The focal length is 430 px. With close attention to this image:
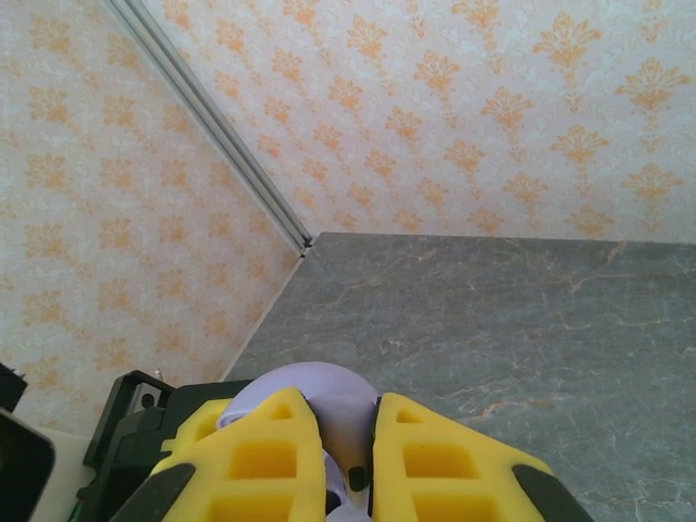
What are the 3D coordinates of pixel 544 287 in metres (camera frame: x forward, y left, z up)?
(0.576, -0.261, -0.041)

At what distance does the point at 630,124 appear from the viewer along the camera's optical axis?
1.483ft

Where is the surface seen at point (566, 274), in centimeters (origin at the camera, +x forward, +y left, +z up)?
(57.3, -29.0, -2.3)

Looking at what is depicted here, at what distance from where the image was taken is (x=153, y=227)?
0.708m

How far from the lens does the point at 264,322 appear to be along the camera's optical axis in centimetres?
79.5

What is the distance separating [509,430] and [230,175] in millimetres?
642

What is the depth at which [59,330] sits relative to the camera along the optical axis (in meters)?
0.608

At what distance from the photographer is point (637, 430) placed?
418mm

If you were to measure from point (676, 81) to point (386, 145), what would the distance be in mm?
351

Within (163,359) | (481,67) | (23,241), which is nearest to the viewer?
(481,67)

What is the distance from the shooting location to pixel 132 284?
2.252 ft

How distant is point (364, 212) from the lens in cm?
79.3

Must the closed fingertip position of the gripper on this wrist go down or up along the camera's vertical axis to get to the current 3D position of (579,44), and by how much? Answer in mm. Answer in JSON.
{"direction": "up", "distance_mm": 246}

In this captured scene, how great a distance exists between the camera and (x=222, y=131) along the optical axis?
2.538 feet

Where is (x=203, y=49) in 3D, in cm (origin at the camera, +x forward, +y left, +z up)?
(66.2, 23.3, 32.7)

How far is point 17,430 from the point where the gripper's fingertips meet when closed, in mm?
88

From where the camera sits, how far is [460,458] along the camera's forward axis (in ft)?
0.227

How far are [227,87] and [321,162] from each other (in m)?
0.197

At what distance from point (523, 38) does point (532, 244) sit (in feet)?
0.985

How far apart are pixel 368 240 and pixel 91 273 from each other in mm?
465

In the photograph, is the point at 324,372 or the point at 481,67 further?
the point at 481,67

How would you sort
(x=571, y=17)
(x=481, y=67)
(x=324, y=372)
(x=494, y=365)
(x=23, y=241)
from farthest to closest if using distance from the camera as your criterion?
(x=23, y=241), (x=494, y=365), (x=481, y=67), (x=571, y=17), (x=324, y=372)

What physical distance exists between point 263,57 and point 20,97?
12.88 inches

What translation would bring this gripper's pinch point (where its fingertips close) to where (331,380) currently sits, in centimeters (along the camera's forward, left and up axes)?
(1.5, 0.6, 0.4)

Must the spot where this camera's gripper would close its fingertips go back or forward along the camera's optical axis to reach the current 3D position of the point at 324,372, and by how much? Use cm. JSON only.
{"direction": "forward", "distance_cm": 1.9}

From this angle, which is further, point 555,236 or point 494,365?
point 555,236
